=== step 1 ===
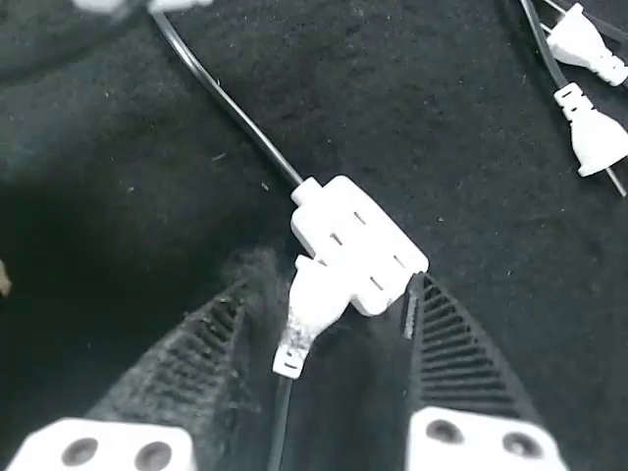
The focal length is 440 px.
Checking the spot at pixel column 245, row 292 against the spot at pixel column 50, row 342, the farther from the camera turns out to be the spot at pixel column 50, row 342.
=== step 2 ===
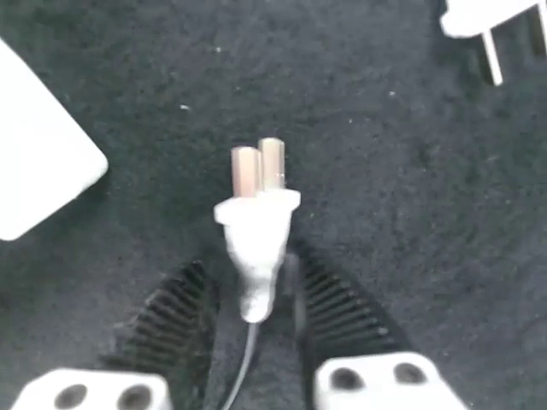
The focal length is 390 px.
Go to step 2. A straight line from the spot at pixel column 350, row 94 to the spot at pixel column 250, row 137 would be 1.1 inches long.
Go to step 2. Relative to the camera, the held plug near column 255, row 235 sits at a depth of 4.0 inches.
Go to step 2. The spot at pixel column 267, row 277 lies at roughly 4.3 inches from the camera.
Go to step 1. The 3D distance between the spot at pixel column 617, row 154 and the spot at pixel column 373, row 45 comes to 4.3 inches.
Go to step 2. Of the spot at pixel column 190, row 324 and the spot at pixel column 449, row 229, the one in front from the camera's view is the spot at pixel column 190, row 324.
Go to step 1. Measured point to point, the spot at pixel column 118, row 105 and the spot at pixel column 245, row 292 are 4.4 inches apart.
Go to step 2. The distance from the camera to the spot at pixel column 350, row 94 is 4.0 inches.
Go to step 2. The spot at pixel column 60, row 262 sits 4.8 inches from the camera.
